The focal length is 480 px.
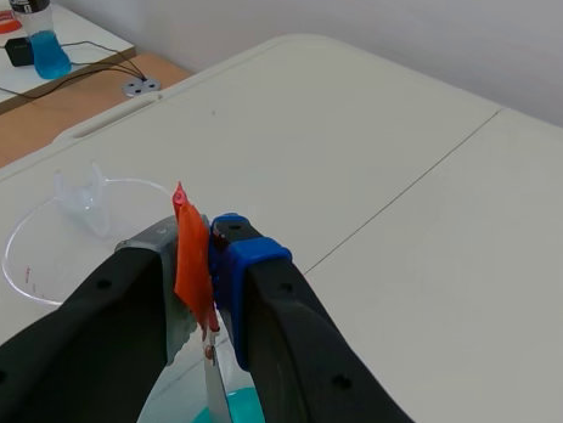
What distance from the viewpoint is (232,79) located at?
52.1cm

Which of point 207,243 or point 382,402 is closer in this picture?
point 382,402

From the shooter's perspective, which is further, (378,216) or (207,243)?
(378,216)

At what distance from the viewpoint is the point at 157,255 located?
102mm

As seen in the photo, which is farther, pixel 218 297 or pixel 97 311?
pixel 218 297

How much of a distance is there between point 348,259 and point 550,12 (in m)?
0.33

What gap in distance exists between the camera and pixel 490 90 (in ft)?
1.82

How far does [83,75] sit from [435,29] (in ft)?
2.29

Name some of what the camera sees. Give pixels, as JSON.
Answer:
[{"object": "orange handle", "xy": [190, 258]}]

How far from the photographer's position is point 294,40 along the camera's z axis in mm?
583

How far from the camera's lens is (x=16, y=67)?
3.116 feet

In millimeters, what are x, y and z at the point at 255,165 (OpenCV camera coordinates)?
(-23, -40, 423)

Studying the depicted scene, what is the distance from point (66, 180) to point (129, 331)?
1.168ft

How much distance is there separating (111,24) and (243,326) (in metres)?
1.13

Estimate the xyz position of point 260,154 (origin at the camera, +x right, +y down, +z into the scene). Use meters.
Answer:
(-0.019, -0.051, 0.434)

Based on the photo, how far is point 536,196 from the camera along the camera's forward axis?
39.6 cm

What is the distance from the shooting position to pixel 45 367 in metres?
0.07

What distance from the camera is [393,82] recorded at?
1.695 ft
